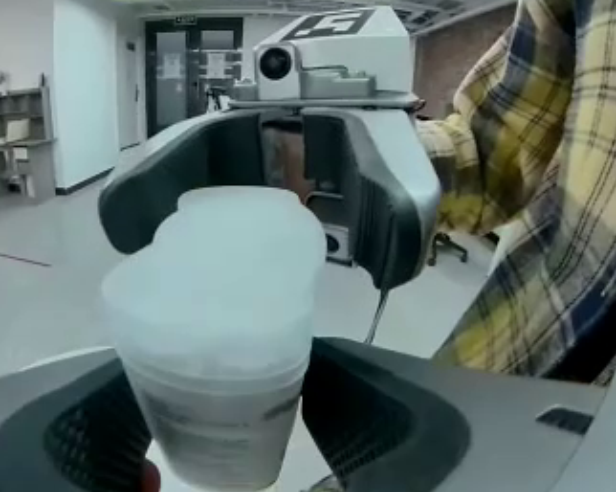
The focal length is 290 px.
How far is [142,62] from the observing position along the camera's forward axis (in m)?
3.76

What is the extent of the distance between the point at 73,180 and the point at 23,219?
98.9 centimetres

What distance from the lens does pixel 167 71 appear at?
4035mm

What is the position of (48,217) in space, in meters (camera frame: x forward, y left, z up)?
(1.980, 2.373, 0.201)

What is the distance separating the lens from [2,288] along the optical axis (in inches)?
44.94

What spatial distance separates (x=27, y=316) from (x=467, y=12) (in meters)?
5.44

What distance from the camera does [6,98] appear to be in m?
1.76

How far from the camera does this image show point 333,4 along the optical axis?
3.65 m

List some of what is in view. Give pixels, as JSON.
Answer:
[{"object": "lid", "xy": [226, 263]}, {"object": "label", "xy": [220, 404]}]

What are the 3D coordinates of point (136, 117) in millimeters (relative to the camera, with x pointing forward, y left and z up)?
(3978, 2824, 2170)

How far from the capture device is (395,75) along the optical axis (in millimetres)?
137

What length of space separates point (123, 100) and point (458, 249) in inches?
188.03

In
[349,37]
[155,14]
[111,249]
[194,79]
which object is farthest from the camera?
[194,79]

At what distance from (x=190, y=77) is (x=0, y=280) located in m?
4.43

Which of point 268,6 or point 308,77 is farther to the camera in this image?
point 268,6

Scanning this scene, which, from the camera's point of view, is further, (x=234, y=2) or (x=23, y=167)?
(x=234, y=2)

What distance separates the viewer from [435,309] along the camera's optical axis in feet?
6.27

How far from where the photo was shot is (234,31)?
4.00m
